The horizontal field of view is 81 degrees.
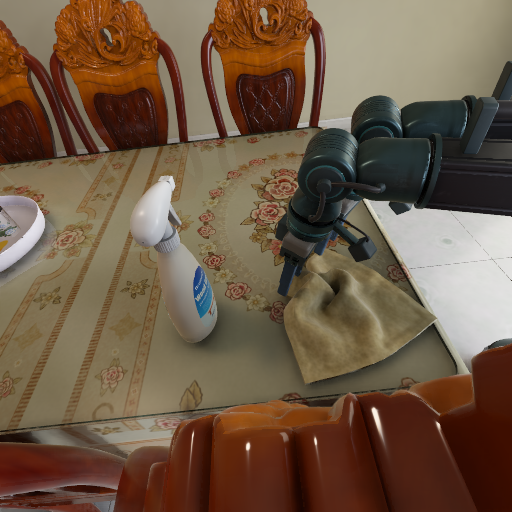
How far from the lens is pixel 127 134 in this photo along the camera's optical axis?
3.775 feet

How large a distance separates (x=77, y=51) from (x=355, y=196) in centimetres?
110.5

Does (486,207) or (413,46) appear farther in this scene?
(413,46)

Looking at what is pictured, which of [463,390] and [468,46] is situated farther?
[468,46]

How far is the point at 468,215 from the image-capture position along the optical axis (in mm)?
1813

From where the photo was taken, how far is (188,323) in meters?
0.45

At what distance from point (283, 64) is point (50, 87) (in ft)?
2.77

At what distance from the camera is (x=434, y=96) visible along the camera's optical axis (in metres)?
2.69

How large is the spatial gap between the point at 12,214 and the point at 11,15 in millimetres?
2301

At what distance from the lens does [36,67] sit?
40.67 inches

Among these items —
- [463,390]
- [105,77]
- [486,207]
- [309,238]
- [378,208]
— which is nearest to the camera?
[463,390]

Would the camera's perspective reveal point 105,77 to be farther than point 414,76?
No

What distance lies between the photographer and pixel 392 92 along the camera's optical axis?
2.64 metres

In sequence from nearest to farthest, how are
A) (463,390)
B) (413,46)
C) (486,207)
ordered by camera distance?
(463,390) → (486,207) → (413,46)

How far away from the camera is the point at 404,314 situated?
49.8 cm

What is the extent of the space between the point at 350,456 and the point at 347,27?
2944 millimetres

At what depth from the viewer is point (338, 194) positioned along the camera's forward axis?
1.076ft

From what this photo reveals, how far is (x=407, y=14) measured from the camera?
2253mm

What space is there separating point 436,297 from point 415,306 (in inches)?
43.44

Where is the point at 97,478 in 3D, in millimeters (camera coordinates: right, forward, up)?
(-217, 405, -304)

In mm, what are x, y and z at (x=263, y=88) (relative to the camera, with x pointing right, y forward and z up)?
(28, 1103, 623)

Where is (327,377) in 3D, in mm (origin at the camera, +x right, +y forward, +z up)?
(105, 435, -178)

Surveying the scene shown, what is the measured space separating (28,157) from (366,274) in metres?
1.38
